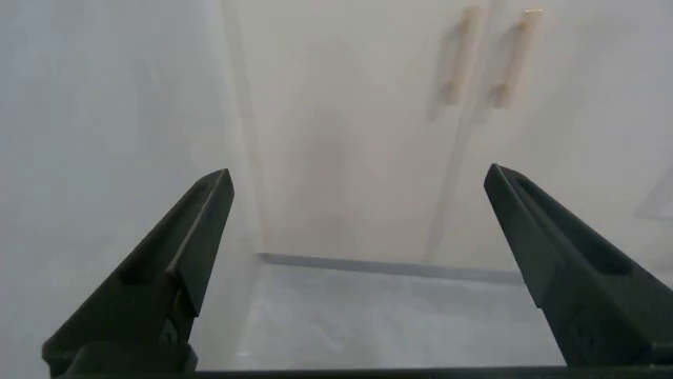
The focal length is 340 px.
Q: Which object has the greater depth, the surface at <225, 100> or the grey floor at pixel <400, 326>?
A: The grey floor at pixel <400, 326>
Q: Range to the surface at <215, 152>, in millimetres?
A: 560 mm
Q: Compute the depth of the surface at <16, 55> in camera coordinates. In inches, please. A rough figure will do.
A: 10 in
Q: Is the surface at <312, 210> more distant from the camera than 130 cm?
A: No
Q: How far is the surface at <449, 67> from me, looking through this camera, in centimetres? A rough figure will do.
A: 50 cm
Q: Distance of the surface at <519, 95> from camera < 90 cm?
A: Yes
